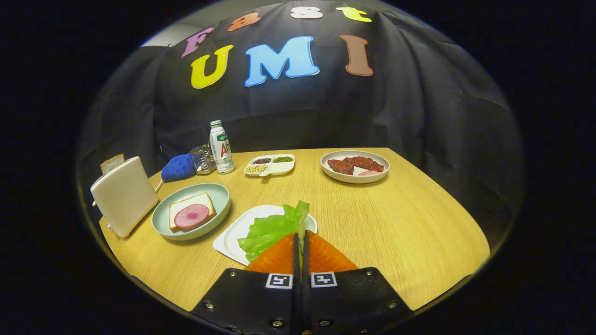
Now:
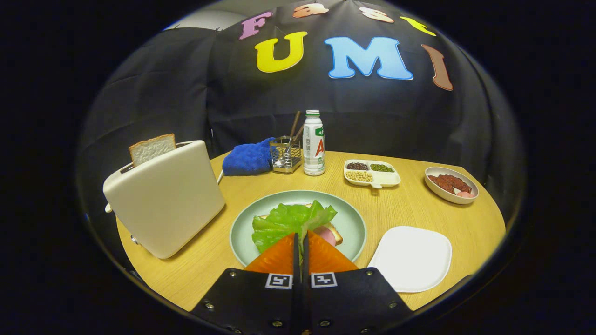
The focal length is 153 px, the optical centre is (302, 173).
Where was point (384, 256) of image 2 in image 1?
hidden
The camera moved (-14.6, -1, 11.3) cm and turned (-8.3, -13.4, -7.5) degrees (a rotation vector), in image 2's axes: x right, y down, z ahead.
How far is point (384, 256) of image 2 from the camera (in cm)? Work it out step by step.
Match in image 1: hidden, so can't triangulate
Estimated depth ≈ 17.2 cm
